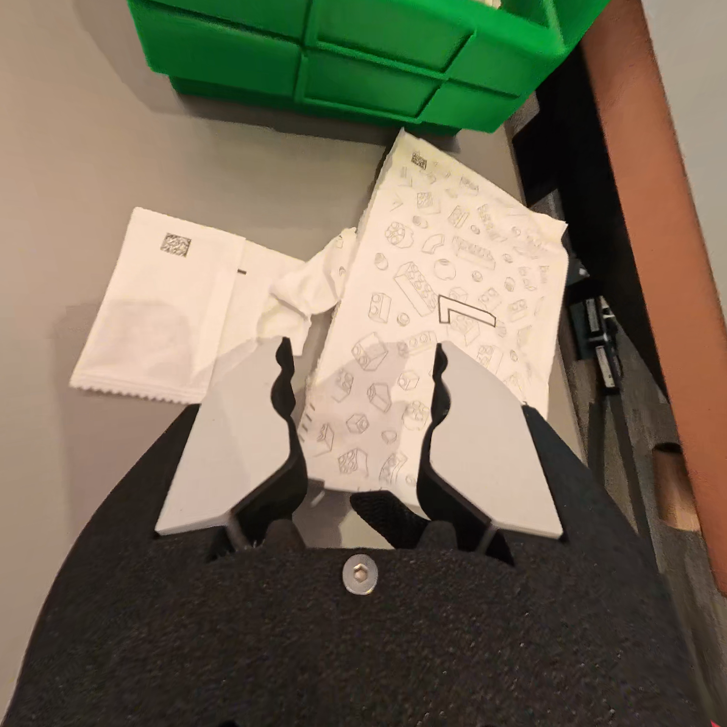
(1) How much further away from here is the point at [575, 281] than the point at [437, 110]? (Unit: m) Format: JSON
Solution: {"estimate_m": 1.152}
(2) Give me the depth of the point at [130, 337]. (Unit: m) Format: JSON
Solution: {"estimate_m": 0.136}
(3) Does the point at [647, 115] appear closer to the camera than the point at [201, 476] in this picture? Format: JSON
Solution: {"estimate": false}
(4) How far from the point at [130, 337] is the point at [647, 115]? (Unit: m) Format: JSON
Solution: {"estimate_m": 0.307}
(5) Given 0.1 m, is the point at [220, 506] nearer the camera than that? Format: JSON
Solution: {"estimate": true}
(6) Determine whether the point at [528, 55] is located at a distance greater than 0.08 m from the camera. Format: JSON
Solution: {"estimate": true}
(7) The point at [528, 55] from the point at [201, 476], distance? (Unit: m) Format: JSON
Solution: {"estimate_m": 0.239}
